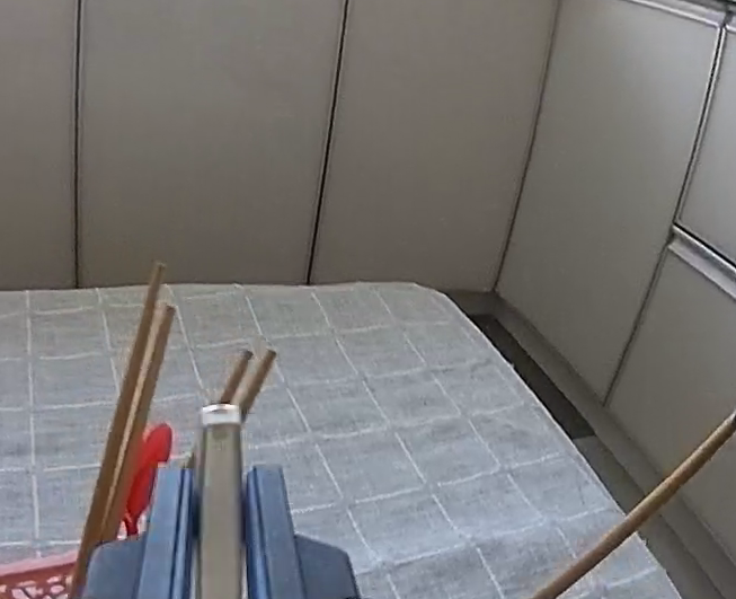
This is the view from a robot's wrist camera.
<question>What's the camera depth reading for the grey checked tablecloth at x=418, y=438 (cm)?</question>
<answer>56.6 centimetres</answer>
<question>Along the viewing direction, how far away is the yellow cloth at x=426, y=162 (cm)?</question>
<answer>I can't find the yellow cloth in this picture.</answer>
